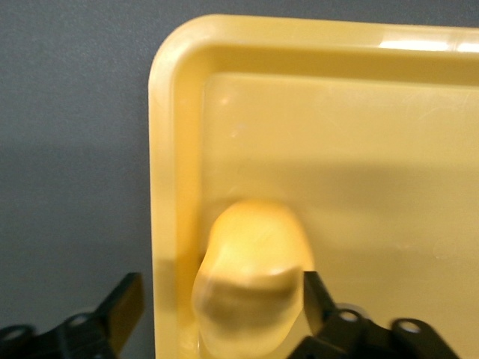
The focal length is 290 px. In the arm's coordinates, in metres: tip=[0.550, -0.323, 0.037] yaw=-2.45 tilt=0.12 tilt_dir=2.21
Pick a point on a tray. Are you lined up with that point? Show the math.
Tray: pixel (343, 121)
Spot straight below the gripper: (223, 292)
Error right in the image ≈ 0.075 m
Error up in the image ≈ 0.094 m
Image right, in the arm's axes = (cos(yaw), sin(yaw)) = (cos(-2.45), sin(-2.45)) = (-0.770, -0.638)
Image up, in the arm's axes = (-sin(yaw), cos(yaw)) = (0.638, -0.770)
Move = error right × image right + error up × image up = 0.075 × (-0.770, -0.638) + 0.094 × (0.638, -0.770) = (0.002, -0.120) m
Target = tip + move = (0.550, -0.323) + (0.002, -0.120) = (0.552, -0.443) m
Length of the move = √(0.002² + (-0.120)²) = 0.120 m
Lined up (within 0.02 m)? 0.120 ≥ 0.02, so no
